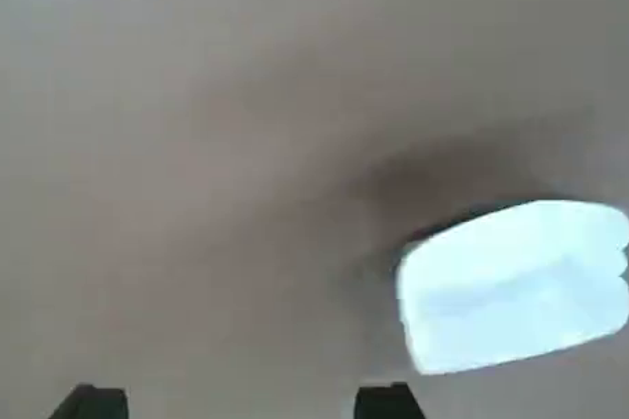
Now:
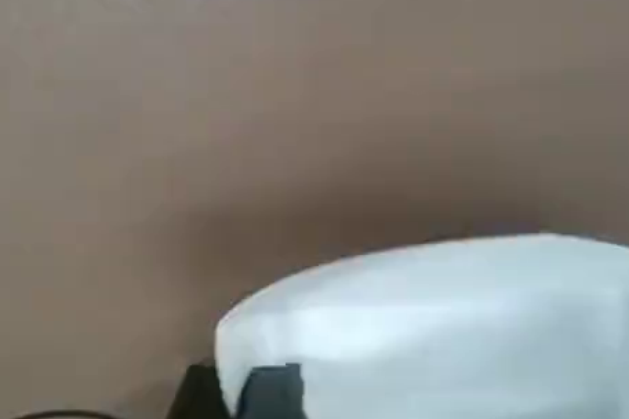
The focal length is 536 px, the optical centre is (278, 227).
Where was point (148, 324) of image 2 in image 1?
[342, 259]
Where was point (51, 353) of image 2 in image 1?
[297, 280]
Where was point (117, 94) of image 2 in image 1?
[322, 161]
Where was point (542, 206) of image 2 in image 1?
[522, 177]
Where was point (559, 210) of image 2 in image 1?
[530, 178]
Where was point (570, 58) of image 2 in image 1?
[530, 112]
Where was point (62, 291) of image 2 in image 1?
[301, 252]
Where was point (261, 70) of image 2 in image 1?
[388, 140]
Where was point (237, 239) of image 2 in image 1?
[382, 215]
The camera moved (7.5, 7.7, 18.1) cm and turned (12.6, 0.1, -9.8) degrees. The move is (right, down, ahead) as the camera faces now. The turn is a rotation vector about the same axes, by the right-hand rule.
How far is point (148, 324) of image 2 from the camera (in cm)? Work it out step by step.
Same point in image 1: (342, 259)
Lens distortion: small
Corrected for the turn = (342, 259) rotated by (-12.6, -0.1, 9.8) degrees = (327, 391)
Disparity in x = 327 − 148 = 179 px
Pixels from centre = 327 − 278 = 49 px
Depth = (focal length × move right − pixels from centre × move ahead) ÷ disparity = (536 × 7.5 − 49 × 18.1) ÷ 179 = (4020 − 886.9) ÷ 179 = 3133.1 ÷ 179 = 17.5 cm
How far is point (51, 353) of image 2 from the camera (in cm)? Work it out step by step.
Same point in image 1: (297, 280)
Lens distortion: small
Corrected for the turn = (297, 280) rotated by (-12.6, -0.1, 9.8) degrees = (277, 406)
Disparity in x = 277 − 51 = 226 px
Pixels from centre = 277 − 278 = -1 px
Depth = (focal length × move right − pixels from centre × move ahead) ÷ disparity = (536 × 7.5 − (-1) × 18.1) ÷ 226 = (4020 − (-18.1)) ÷ 226 = 4038.1 ÷ 226 = 17.9 cm
